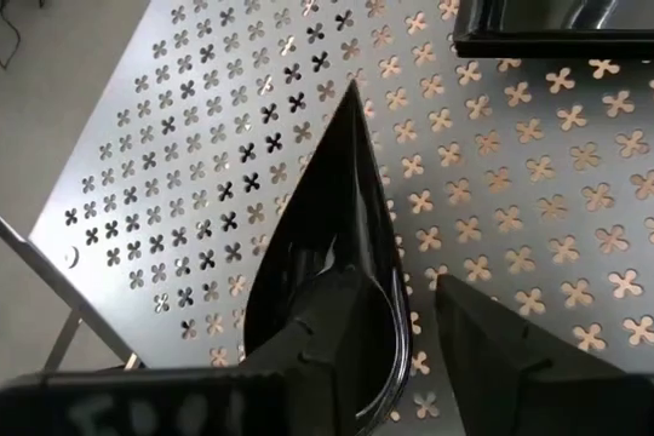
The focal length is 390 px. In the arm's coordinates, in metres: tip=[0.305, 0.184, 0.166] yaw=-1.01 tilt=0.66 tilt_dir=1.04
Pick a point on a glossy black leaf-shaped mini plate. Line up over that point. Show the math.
Glossy black leaf-shaped mini plate: at (334, 254)
Spot straight below the gripper: (416, 293)
Gap right in the image ~ -0.018 m
Gap up in the image ~ 0.010 m
Image right, in the arm's axes = (cos(yaw), sin(yaw)) = (cos(-1.01), sin(-1.01)) = (0.532, -0.847)
Image up, in the arm's axes = (-sin(yaw), cos(yaw)) = (0.847, 0.532)
Move = gap right * image right + gap up * image up = -0.018 * (0.532, -0.847) + 0.010 * (0.847, 0.532) = (-0.001, 0.021) m
New position = tip + move = (0.305, 0.184) + (-0.001, 0.021) = (0.304, 0.205) m
Length of the move = sqrt((-0.001)**2 + 0.021**2) = 0.021 m
Lined up before moving (within 0.02 m)? 0.021 >= 0.02, so no
